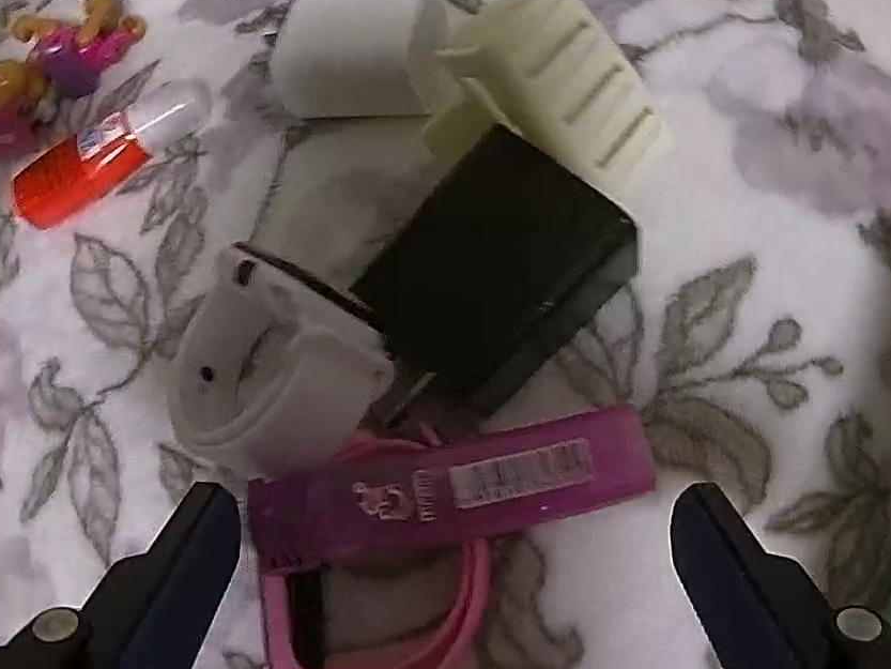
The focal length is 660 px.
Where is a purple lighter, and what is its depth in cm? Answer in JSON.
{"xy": [504, 482], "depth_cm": 12.6}
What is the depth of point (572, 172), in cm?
13.3
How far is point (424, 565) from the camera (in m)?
0.139
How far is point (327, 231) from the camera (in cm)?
17.5
